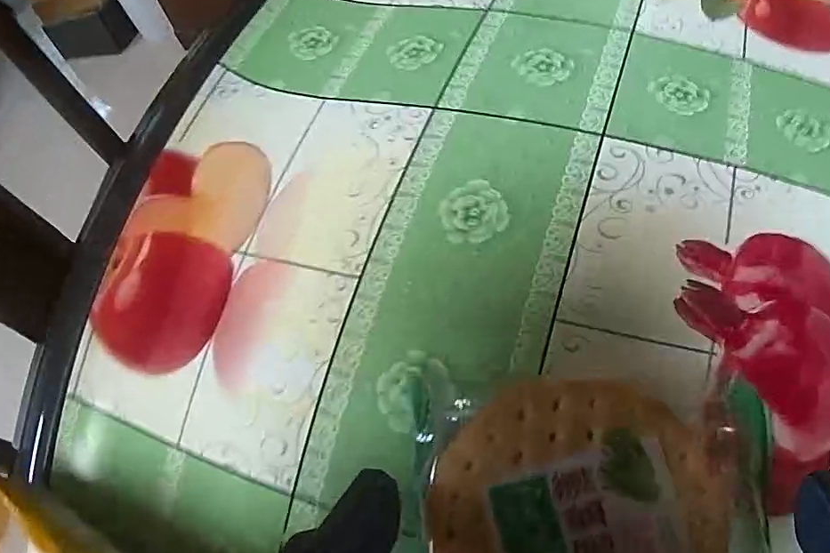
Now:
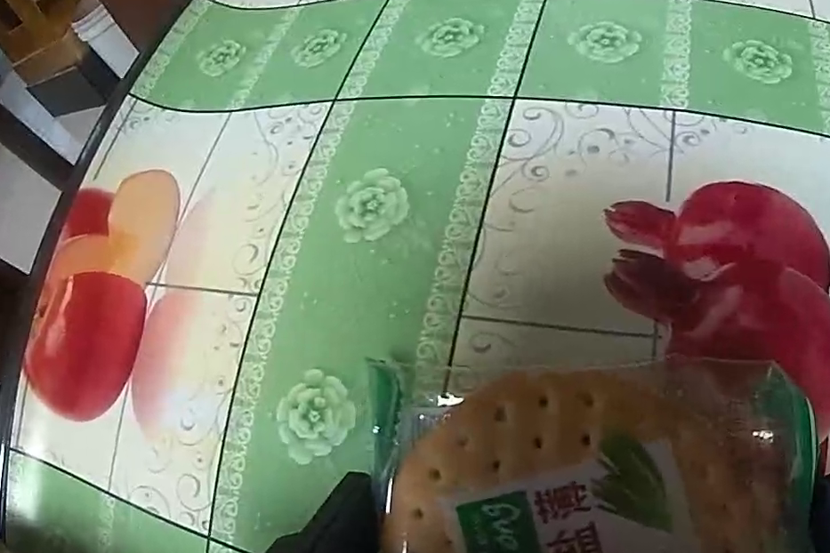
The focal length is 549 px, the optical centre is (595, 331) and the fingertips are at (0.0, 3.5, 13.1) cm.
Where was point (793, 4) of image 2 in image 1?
out of view
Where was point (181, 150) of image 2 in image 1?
[273, 128]
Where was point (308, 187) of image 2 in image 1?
[410, 185]
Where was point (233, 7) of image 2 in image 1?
out of view
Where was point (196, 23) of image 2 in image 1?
[286, 4]
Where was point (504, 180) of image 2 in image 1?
[594, 207]
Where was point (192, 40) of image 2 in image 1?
[283, 20]
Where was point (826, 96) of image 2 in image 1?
out of view
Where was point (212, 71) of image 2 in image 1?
[303, 55]
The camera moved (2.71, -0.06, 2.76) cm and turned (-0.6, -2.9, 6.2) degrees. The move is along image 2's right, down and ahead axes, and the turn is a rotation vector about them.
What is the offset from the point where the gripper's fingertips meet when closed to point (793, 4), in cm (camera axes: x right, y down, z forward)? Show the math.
Same point in image 1: out of view, so can't triangulate
Depth by eye ~ 16.1 cm
Right of the camera ~ 7.1 cm
Down from the camera ~ -11.7 cm
From the fingertips = (right, down, depth) - fingertips = (7.1, -11.7, 16.1) - (0.0, 3.5, 13.1) = (7.1, -15.2, 3.0) cm
Between the fingers? no
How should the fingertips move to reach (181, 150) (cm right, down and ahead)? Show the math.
Same point in image 1: (273, 128)
Lens distortion: too large to triangulate
Depth by eye ~ 14.4 cm
Right of the camera ~ -14.5 cm
Down from the camera ~ -6.3 cm
From the fingertips = (right, down, depth) - fingertips = (-14.5, -6.3, 14.4) - (0.0, 3.5, 13.1) = (-14.5, -9.8, 1.3) cm
Between the fingers? no
